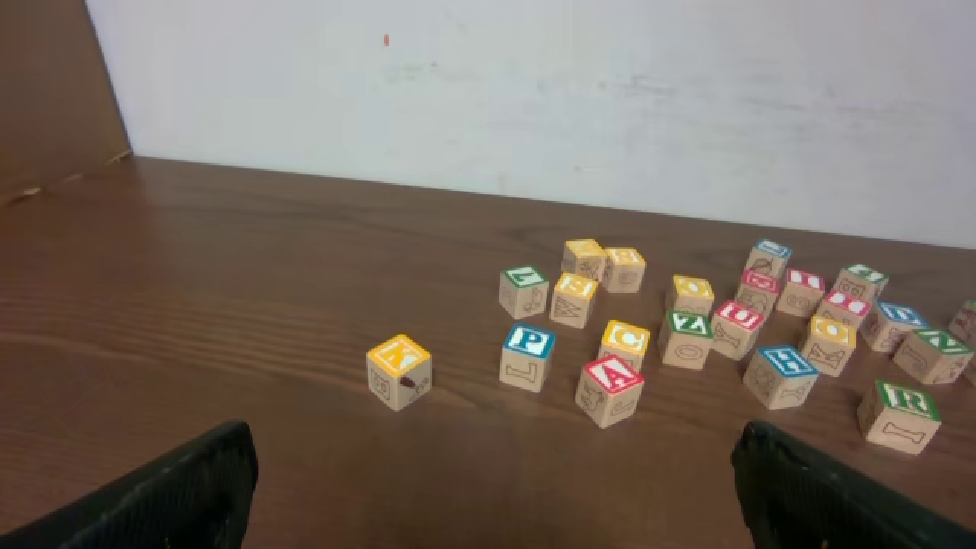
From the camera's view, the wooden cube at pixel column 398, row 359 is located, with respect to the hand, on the left.
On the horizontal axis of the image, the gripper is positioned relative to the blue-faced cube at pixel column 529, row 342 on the left.
